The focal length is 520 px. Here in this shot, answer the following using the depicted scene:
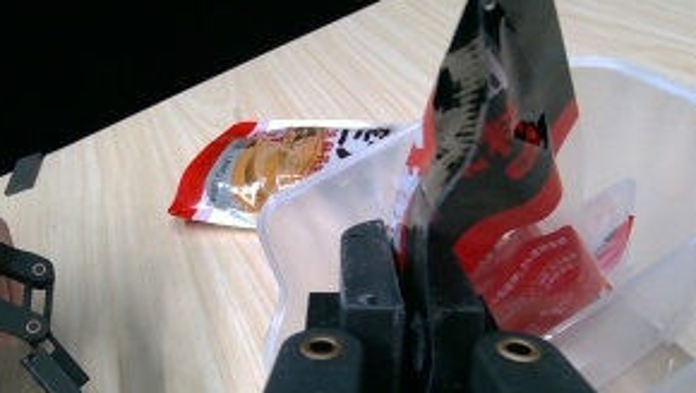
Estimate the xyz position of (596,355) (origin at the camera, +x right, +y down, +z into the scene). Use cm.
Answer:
(8.1, 5.2, 16.8)

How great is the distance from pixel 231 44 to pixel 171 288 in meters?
0.520

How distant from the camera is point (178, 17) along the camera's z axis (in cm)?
67.3

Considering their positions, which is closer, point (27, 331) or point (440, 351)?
point (440, 351)

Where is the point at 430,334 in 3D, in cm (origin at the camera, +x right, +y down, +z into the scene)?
(1.2, 2.0, 7.4)

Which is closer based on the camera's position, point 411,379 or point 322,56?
point 411,379

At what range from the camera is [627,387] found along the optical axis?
18.1cm

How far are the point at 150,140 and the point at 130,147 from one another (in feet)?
0.050

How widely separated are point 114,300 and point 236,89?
200 millimetres

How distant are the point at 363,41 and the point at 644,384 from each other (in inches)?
12.41

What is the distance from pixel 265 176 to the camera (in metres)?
0.296

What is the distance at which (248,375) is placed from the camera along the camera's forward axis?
0.225 metres

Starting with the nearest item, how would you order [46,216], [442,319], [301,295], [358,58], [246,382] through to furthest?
[442,319] → [301,295] → [246,382] → [46,216] → [358,58]

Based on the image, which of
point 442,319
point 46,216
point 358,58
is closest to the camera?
point 442,319

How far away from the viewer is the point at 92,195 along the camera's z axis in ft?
1.171

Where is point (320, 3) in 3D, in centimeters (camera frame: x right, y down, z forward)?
(-3.9, -27.2, 75.0)

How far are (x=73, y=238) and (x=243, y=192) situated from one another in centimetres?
12.4

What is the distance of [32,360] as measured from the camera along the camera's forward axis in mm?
192

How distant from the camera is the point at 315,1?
2.441ft

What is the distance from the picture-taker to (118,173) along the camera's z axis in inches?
14.53

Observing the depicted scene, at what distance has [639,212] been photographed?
0.604 ft
